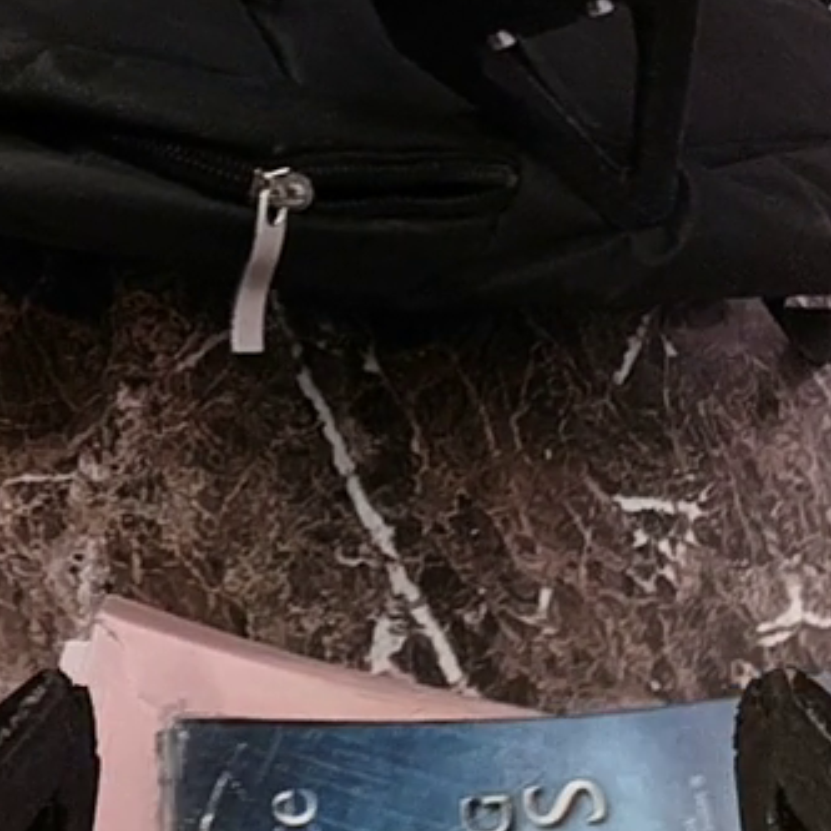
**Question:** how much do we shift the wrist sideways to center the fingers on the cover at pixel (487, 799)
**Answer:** right by 13 mm

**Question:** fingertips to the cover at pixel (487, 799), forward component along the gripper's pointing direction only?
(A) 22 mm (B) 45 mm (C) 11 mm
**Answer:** (A)

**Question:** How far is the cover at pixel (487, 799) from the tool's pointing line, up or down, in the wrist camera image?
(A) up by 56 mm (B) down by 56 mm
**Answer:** (B)

